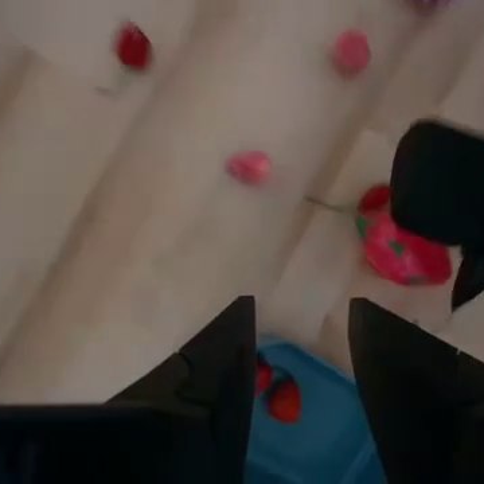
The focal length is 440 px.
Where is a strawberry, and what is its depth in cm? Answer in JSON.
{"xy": [284, 397], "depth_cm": 30.2}
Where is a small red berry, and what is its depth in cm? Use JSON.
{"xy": [132, 46], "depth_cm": 27.3}
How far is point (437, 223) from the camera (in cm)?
19.6
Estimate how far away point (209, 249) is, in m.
0.30
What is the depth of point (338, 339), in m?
0.32
